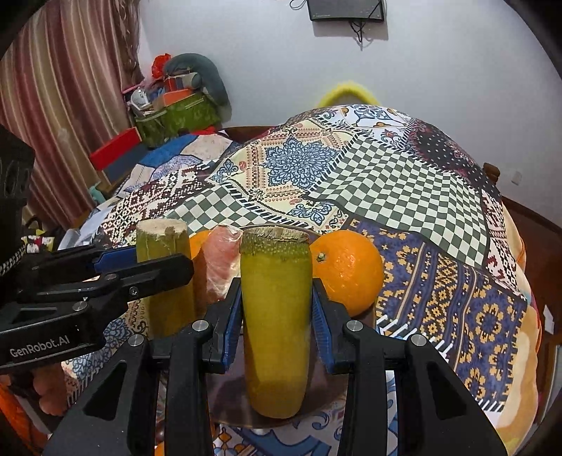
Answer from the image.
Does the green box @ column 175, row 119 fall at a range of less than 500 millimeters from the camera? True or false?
False
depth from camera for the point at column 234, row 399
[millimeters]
~120 millimeters
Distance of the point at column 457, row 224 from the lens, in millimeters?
~204 millimeters
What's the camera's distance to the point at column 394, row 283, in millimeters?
~174 millimeters
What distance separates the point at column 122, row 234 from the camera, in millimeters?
~285 millimeters
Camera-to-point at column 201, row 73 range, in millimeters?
~1143 millimeters
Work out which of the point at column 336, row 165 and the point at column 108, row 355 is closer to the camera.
The point at column 108, row 355
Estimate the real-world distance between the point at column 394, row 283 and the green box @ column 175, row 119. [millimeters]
~1489 millimeters
